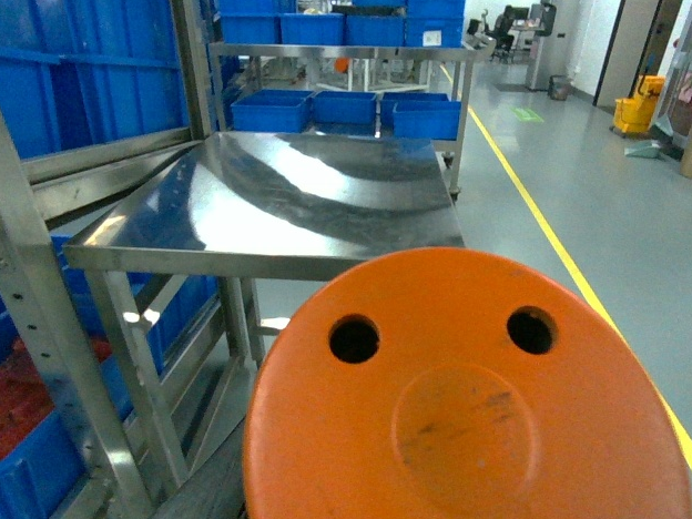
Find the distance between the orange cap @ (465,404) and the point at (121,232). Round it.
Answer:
About 0.66m.
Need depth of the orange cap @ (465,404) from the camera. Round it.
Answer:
Close to 0.07m.
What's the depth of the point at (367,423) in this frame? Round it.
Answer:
About 0.07m from the camera.
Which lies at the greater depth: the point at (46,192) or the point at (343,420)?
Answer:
The point at (46,192) is farther.
